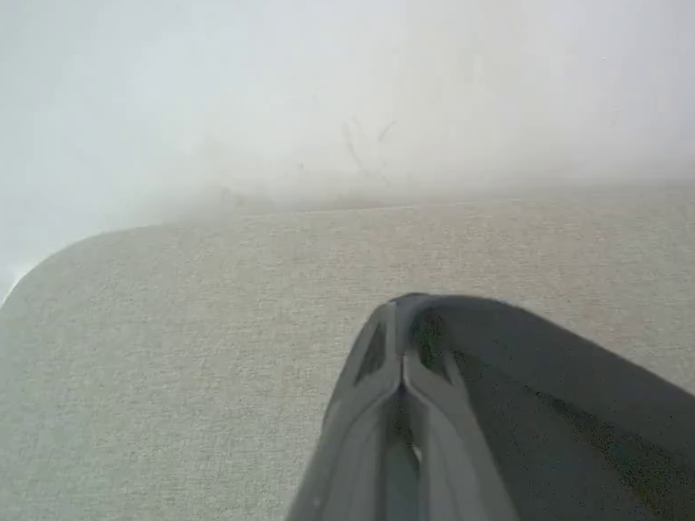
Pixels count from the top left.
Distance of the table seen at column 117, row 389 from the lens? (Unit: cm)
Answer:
about 31.1 cm
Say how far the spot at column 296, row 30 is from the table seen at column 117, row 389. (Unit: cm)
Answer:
about 29.5 cm
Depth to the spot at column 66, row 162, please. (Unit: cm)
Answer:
about 52.3 cm
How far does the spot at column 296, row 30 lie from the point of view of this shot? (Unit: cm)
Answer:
about 36.3 cm
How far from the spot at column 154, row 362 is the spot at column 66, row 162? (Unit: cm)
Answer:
about 32.1 cm
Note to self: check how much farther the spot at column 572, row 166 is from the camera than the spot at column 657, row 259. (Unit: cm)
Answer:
about 12.9 cm
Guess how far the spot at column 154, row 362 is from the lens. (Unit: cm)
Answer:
about 31.9 cm
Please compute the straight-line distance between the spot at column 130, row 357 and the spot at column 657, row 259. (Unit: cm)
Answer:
about 38.6 cm
